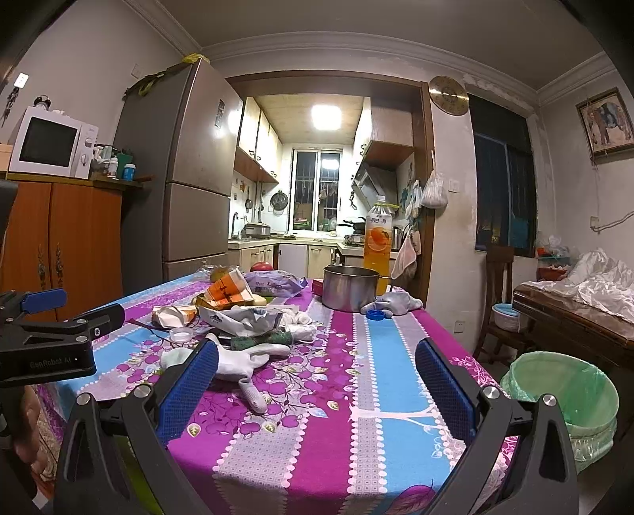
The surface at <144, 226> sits 0.91 meters from the camera.
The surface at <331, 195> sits 3.78 meters from the camera.
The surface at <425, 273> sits 1.52 meters from the camera.
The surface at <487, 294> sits 1.36 meters from the camera.
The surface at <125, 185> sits 0.78 meters from the camera.
